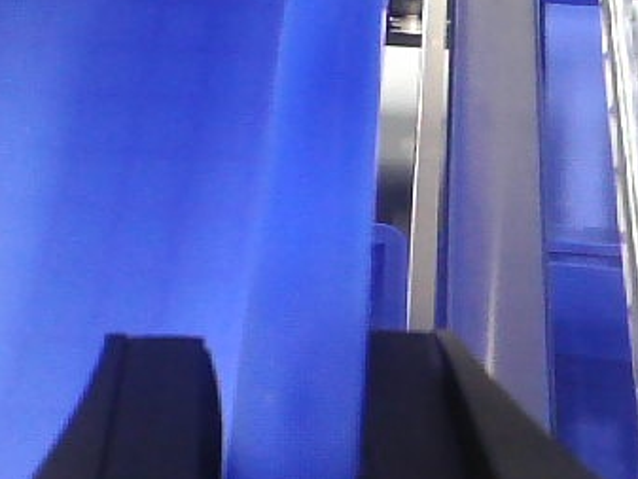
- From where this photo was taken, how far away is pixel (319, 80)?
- 0.140 meters
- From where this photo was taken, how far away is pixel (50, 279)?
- 0.289 meters
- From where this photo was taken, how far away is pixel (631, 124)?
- 0.440 meters
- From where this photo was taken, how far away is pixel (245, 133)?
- 0.327 meters
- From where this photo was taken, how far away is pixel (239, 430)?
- 0.105 meters
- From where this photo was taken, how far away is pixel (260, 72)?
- 0.339 meters
